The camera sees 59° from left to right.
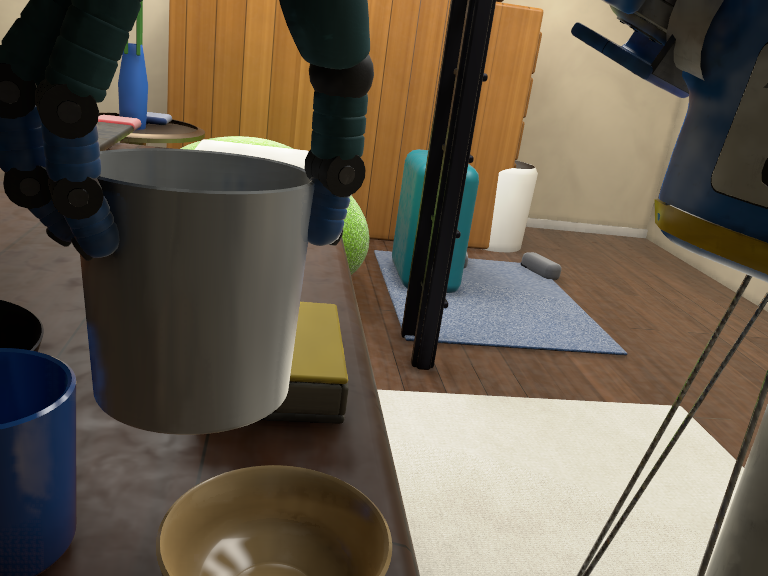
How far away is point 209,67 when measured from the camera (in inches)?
133.51

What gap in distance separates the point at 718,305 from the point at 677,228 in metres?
3.19

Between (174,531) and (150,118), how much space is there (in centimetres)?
292.6

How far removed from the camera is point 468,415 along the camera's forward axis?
2.09 m

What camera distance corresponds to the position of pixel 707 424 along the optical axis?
227.0 centimetres

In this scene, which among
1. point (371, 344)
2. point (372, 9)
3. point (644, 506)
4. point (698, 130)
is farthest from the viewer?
point (372, 9)

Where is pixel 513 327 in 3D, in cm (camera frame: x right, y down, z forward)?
(53.2, 16.2, 281.6)

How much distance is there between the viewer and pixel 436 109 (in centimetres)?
231.7

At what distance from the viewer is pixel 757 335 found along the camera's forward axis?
3155 millimetres

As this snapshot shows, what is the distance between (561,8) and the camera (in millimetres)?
4141

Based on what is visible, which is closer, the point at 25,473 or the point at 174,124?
the point at 25,473

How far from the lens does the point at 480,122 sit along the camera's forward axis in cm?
365.3

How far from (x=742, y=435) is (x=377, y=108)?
228.2 centimetres

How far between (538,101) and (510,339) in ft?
7.18

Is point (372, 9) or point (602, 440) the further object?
point (372, 9)

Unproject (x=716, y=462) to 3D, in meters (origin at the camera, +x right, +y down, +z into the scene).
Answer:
(0.980, 0.514, 2.020)

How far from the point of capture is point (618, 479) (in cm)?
187.0

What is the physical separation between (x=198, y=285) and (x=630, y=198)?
4.77 m

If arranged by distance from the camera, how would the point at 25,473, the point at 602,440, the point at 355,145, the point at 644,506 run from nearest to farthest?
the point at 355,145 → the point at 25,473 → the point at 644,506 → the point at 602,440

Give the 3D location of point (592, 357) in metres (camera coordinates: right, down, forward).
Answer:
(0.812, 0.271, 2.670)

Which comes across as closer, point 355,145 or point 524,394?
point 355,145

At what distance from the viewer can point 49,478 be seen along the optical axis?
0.35 meters

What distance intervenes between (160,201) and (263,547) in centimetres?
25.5
